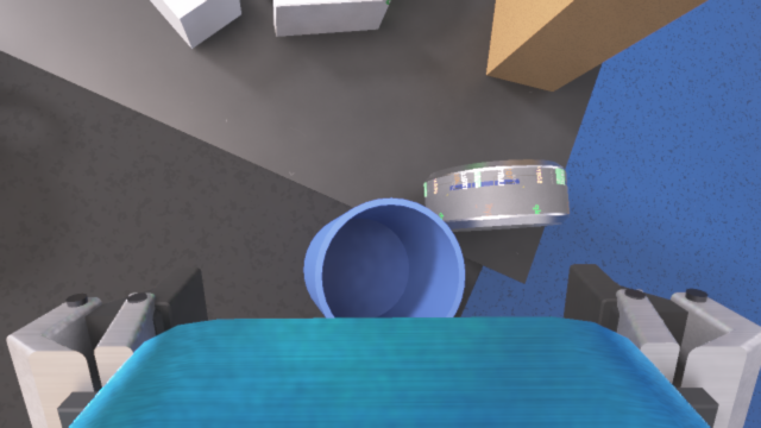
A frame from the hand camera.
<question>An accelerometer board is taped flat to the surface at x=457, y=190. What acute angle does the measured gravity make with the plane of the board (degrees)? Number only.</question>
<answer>36</answer>
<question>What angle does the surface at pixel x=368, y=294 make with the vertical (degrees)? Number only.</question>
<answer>90</answer>
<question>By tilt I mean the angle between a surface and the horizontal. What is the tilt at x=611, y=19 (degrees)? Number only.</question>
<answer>90</answer>
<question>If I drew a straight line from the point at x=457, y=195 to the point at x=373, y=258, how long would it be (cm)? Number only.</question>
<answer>8</answer>
